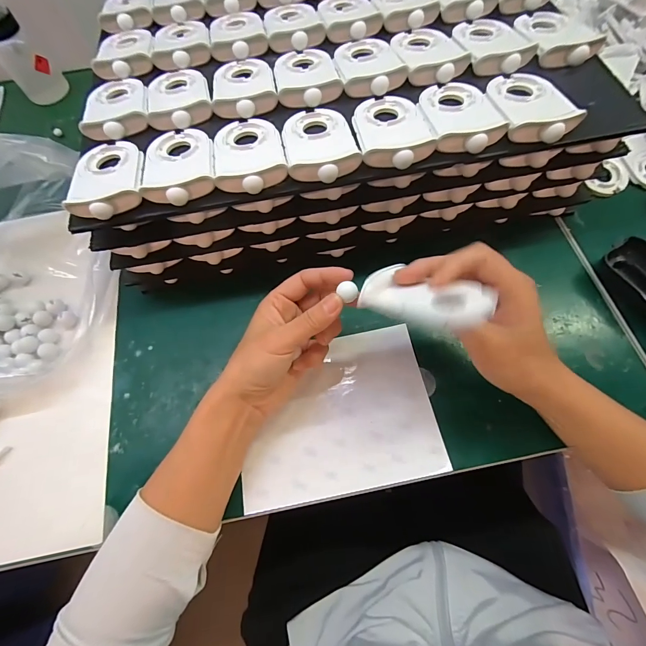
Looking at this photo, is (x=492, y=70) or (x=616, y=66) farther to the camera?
(x=616, y=66)

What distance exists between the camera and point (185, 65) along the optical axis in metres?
0.35

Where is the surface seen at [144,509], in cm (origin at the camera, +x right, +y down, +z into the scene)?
(-12.6, 13.2, 24.5)

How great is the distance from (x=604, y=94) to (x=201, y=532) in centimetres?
49.3

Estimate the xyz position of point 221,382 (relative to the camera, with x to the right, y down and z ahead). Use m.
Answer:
(-0.077, 0.045, 0.261)

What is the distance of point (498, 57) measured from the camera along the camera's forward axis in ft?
1.03

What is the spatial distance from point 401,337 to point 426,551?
23.0 centimetres

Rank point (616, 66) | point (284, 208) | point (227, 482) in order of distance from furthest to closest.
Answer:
point (616, 66)
point (284, 208)
point (227, 482)

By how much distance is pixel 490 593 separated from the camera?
327 millimetres

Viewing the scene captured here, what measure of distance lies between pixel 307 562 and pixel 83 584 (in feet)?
0.90

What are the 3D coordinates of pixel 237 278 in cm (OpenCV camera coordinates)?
(-9.3, -4.8, 37.5)

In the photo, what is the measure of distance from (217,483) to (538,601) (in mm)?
339

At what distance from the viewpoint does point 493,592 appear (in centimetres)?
32.9

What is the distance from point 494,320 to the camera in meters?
0.23

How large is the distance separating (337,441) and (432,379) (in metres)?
0.10

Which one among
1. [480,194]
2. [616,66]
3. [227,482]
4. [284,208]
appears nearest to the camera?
[227,482]

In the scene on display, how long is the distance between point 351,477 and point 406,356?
0.390 feet

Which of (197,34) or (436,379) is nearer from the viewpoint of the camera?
(436,379)

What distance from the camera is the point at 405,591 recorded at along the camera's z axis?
1.098ft

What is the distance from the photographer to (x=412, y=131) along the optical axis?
28.1 centimetres

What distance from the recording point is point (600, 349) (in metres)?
0.32

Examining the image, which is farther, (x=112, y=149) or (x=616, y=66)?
(x=616, y=66)

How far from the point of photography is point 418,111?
0.968ft
